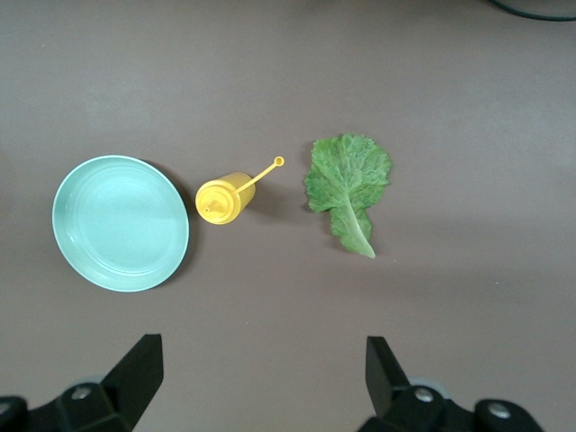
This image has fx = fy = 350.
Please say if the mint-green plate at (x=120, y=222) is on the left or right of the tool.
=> left
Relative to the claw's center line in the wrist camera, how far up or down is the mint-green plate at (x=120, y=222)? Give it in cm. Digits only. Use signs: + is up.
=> +1.2
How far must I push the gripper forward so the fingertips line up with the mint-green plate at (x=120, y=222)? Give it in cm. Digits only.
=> 35.1
